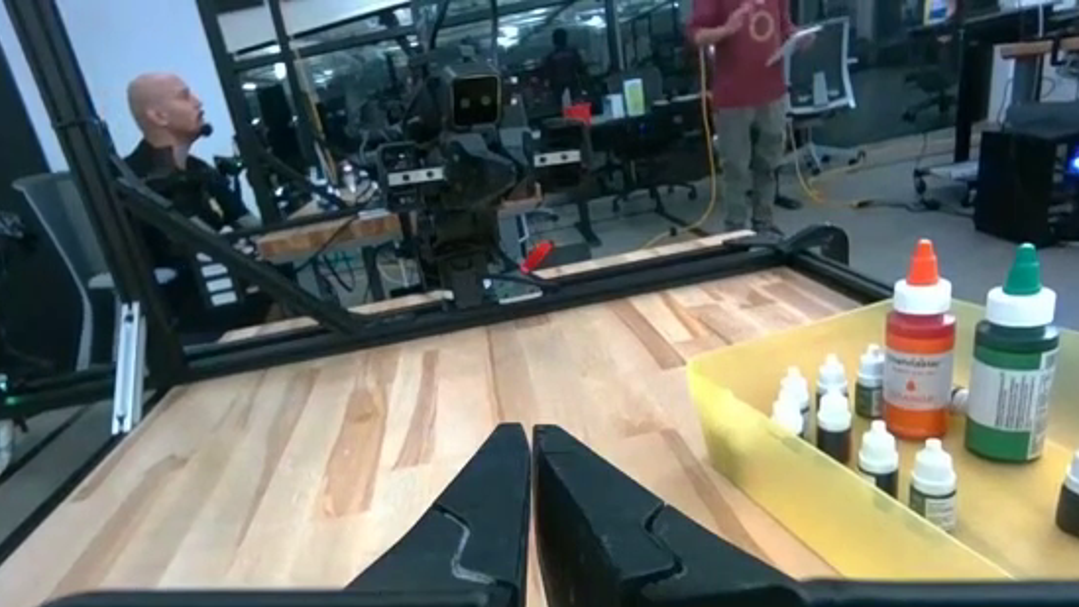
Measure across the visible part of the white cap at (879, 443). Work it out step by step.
True size ≈ 2.6 cm
Edges: (879, 421), (879, 472)
Apparent size = 472 - 421 = 51 px
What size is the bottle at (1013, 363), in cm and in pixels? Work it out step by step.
True size ≈ 11.9 cm
Edges: (1003, 461), (1027, 244)
Apparent size = sqrt((1027 - 1003)^2 + (461 - 244)^2) = 218 px
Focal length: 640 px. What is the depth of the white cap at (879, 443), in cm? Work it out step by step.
Distance = focal length * true size / apparent size = 640 * 2.6 / 51 = 32.6 cm
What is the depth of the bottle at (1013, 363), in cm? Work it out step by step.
Distance = focal length * true size / apparent size = 640 * 11.9 / 218 = 34.9 cm
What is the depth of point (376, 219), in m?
1.71
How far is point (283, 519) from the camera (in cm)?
44.4
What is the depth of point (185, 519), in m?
0.47
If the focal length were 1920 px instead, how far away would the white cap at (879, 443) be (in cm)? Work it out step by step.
Distance = focal length * true size / apparent size = 1920 * 2.6 / 51 = 97.9 cm
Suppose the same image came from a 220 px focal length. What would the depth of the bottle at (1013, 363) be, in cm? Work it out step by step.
Distance = focal length * true size / apparent size = 220 * 11.9 / 218 = 12.0 cm
